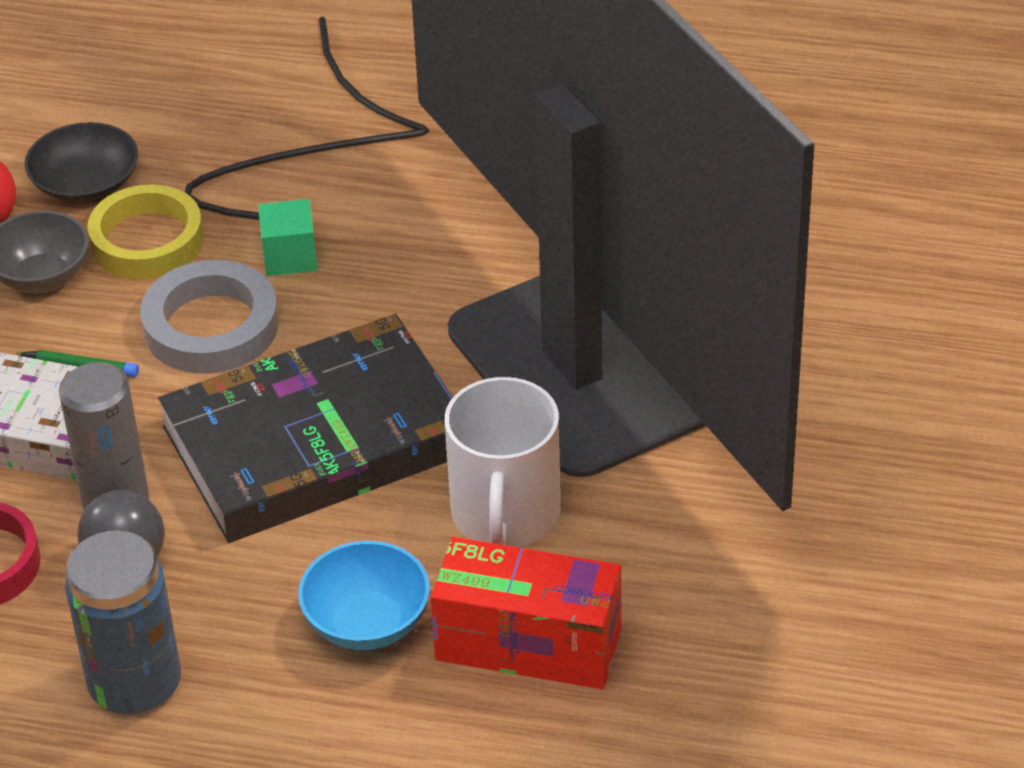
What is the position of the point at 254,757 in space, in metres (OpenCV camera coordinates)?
(-0.186, 0.270, 1.949)

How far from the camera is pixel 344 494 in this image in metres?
2.122

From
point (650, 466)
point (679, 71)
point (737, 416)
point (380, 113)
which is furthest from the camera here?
point (380, 113)

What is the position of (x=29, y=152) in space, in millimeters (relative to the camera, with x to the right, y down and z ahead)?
(-431, -207, 2402)

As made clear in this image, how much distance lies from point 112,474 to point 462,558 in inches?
11.47

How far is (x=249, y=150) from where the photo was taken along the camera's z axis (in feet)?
7.997

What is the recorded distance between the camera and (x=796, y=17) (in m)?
2.553

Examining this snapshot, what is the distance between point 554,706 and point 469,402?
0.254m

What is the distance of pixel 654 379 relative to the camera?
2.199 m

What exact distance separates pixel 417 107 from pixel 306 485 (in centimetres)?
51.0

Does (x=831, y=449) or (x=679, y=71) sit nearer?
(x=679, y=71)

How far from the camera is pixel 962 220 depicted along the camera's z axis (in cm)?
234.1

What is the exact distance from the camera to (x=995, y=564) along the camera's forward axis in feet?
6.756

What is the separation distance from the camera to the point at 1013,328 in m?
2.243

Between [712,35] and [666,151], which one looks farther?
[712,35]

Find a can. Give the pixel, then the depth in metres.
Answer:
[102,431], 2.038 metres

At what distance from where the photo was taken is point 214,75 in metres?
2.517

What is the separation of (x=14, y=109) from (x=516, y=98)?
581 millimetres
